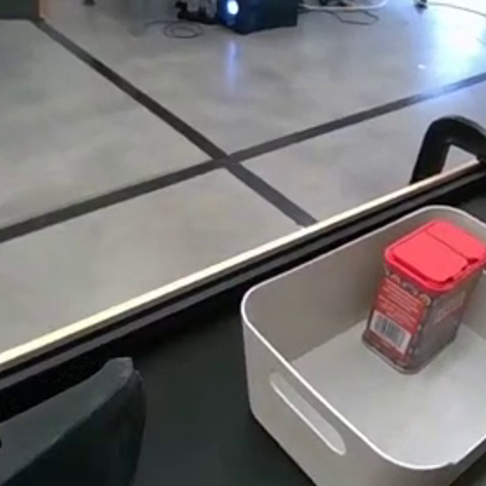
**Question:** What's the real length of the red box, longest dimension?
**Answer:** From one end to the other, the red box is roughly 0.101 metres.

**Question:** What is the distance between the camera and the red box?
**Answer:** The red box is at a depth of 0.336 metres.

